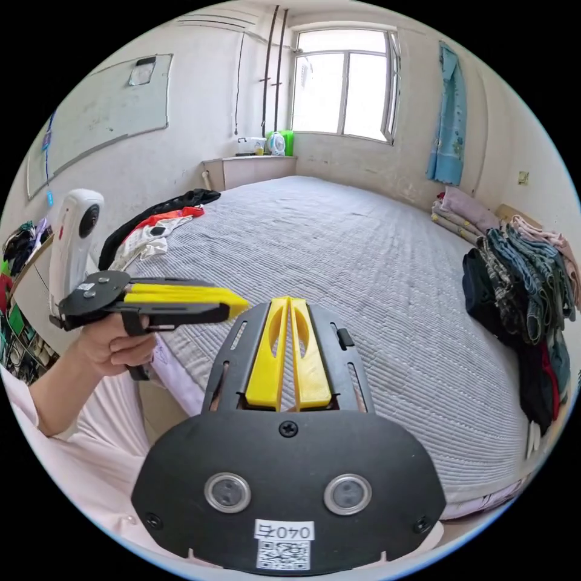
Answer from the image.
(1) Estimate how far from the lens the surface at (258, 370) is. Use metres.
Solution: 0.068 m.
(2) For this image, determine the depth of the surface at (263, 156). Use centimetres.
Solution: 131.1 cm.
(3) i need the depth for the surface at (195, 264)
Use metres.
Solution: 0.407 m.
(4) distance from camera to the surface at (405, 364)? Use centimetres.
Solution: 24.5 cm.
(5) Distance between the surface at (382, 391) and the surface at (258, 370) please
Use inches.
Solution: 9.5 in.
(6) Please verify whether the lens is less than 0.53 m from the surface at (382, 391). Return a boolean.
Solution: True
